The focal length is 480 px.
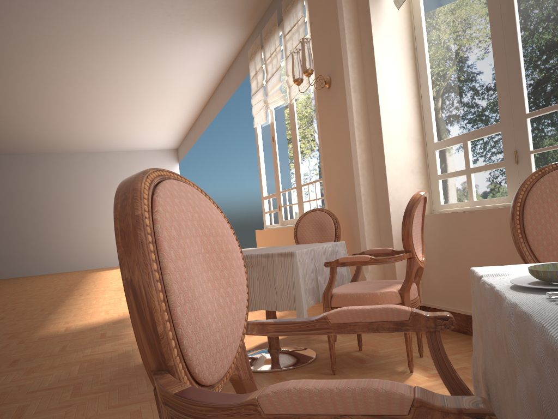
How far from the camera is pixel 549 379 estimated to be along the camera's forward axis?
47 cm

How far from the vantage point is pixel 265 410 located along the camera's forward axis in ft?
1.80

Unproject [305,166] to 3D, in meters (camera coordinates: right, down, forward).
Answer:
(0.33, -0.59, 5.91)

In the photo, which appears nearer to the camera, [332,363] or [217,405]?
[217,405]

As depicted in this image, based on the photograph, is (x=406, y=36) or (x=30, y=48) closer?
(x=406, y=36)

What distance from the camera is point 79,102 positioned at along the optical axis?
35.4 ft

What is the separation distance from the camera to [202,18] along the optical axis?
7166 mm

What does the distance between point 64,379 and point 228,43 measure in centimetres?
655

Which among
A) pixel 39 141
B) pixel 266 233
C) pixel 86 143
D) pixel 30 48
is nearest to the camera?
pixel 266 233

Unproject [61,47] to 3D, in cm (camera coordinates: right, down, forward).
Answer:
(-349, -268, 774)

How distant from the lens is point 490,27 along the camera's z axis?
2933 millimetres

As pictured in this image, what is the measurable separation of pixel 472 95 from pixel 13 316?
19.5 feet

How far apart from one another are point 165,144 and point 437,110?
1413 centimetres

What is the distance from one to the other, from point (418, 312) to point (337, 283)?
200 cm

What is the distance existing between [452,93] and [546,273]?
114 inches

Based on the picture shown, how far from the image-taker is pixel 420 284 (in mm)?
3565

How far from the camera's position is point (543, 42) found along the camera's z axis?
2.60 metres

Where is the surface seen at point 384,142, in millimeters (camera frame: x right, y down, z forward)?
(771, -535, 3533)

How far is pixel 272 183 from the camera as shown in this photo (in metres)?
7.21

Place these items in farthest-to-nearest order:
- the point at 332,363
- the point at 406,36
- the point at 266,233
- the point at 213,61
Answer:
the point at 213,61, the point at 266,233, the point at 406,36, the point at 332,363

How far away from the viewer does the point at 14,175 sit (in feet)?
52.0

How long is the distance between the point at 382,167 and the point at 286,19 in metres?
3.26

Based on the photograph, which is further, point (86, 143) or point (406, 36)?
point (86, 143)
